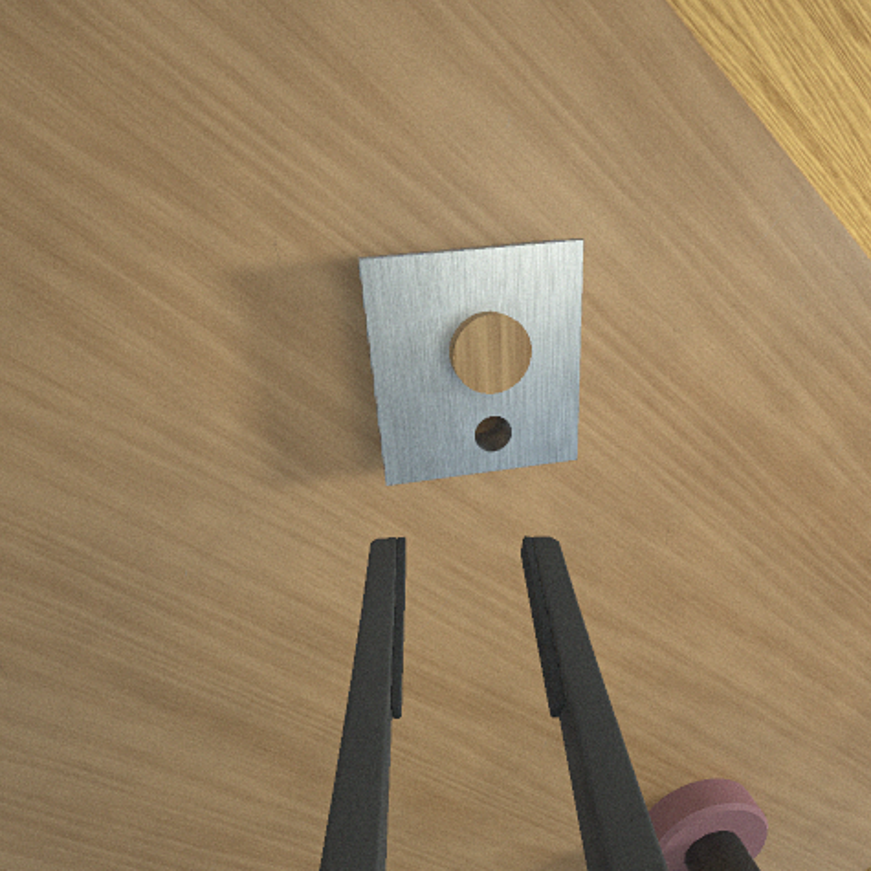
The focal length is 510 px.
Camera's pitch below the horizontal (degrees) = 67
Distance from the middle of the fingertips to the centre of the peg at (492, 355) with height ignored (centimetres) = 4.2
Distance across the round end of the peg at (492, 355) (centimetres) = 3.2
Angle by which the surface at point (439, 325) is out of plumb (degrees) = 90
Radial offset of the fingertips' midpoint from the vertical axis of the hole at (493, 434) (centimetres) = 3.3
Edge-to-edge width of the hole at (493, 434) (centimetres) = 1.7
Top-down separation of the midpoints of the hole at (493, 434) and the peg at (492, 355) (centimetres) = 3.7
